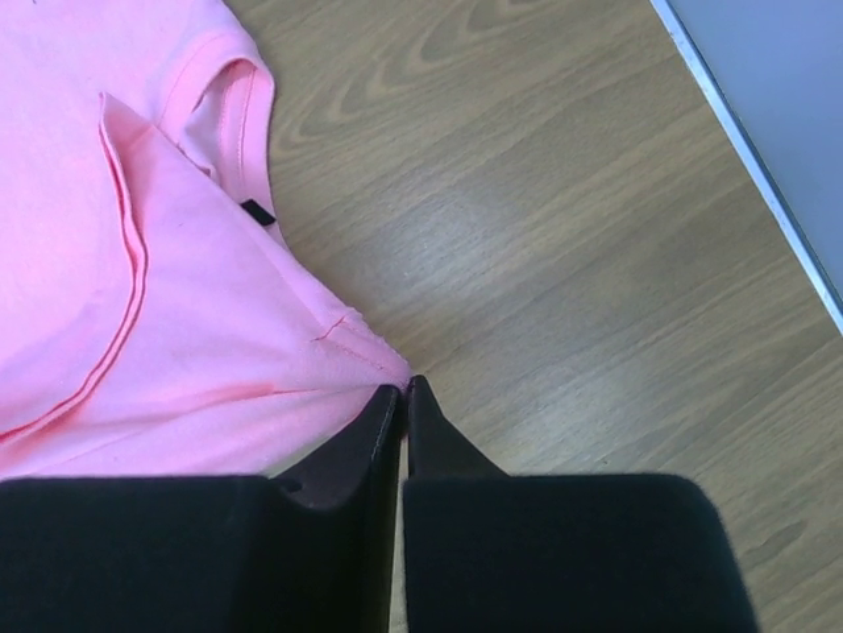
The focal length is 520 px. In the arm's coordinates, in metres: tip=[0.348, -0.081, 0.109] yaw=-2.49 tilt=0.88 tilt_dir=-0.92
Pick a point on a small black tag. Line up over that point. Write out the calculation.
Small black tag: pixel (261, 216)
Where the gripper would land: (412, 363)
Error right in the image ≈ -0.069 m
Error up in the image ≈ 0.069 m
Image right, in the arm's axes = (cos(yaw), sin(yaw)) = (cos(-2.49), sin(-2.49)) = (-0.795, -0.606)
Image up, in the arm's axes = (-sin(yaw), cos(yaw)) = (0.606, -0.795)
Move = error right × image right + error up × image up = -0.069 × (-0.795, -0.606) + 0.069 × (0.606, -0.795) = (0.097, -0.013) m
New position = tip + move = (0.348, -0.081) + (0.097, -0.013) = (0.445, -0.094) m
Length of the move = √(0.097² + (-0.013)²) = 0.098 m
Lined up to begin with (within 0.02 m)? 0.098 ≥ 0.02, so no
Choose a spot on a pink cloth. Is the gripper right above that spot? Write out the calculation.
Pink cloth: pixel (171, 343)
Where the gripper would land: (412, 363)
Error right in the image ≈ -0.101 m
Error up in the image ≈ 0.011 m
Image right, in the arm's axes = (cos(yaw), sin(yaw)) = (cos(-2.49), sin(-2.49)) = (-0.795, -0.606)
Image up, in the arm's axes = (-sin(yaw), cos(yaw)) = (0.606, -0.795)
Move = error right × image right + error up × image up = -0.101 × (-0.795, -0.606) + 0.011 × (0.606, -0.795) = (0.087, 0.052) m
New position = tip + move = (0.348, -0.081) + (0.087, 0.052) = (0.435, -0.029) m
Length of the move = √(0.087² + 0.052²) = 0.101 m
Lined up (within 0.02 m)? 0.101 ≥ 0.02, so no
